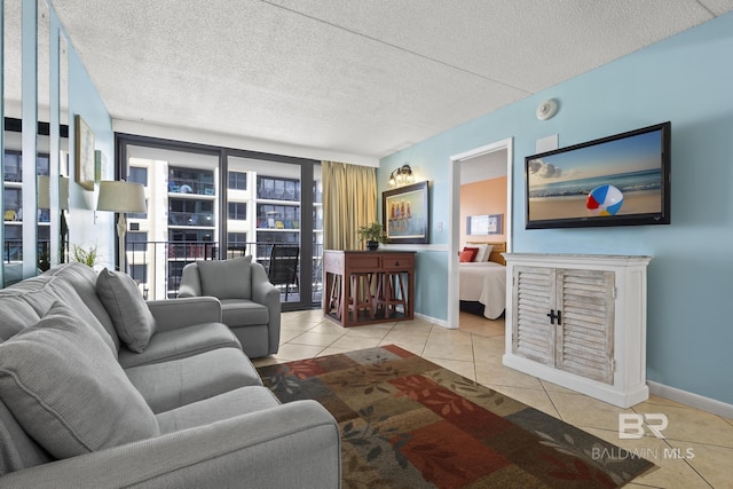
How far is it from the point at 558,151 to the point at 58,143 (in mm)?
3407

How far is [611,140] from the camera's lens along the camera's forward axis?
244 cm

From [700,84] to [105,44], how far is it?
3835 mm

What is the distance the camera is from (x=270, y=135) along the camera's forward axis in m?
4.37

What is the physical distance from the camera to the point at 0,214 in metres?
1.43

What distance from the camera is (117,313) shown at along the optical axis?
5.84ft

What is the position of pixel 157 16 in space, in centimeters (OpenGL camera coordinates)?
(-125, 136, -209)

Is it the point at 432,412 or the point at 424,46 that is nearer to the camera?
the point at 432,412

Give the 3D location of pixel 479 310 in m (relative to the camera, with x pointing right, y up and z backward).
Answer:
(1.60, -0.94, -4.97)

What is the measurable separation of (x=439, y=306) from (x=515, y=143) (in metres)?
2.02

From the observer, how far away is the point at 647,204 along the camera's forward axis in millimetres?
2271

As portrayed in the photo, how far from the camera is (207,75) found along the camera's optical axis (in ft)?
9.17

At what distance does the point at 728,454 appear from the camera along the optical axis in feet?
5.37

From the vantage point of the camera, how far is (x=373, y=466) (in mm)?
1529

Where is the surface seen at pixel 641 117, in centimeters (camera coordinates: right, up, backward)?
(188, 87, -239)

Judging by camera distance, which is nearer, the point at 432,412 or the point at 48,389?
the point at 48,389

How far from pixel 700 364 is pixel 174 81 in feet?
14.0

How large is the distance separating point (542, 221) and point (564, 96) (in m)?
1.03

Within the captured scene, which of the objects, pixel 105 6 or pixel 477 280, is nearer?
pixel 105 6

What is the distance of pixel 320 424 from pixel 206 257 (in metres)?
4.82

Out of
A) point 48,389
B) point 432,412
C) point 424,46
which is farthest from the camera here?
point 424,46

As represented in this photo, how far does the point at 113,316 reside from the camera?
5.83 ft

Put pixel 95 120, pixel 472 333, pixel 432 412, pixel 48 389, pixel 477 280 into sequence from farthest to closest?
pixel 477 280
pixel 472 333
pixel 95 120
pixel 432 412
pixel 48 389
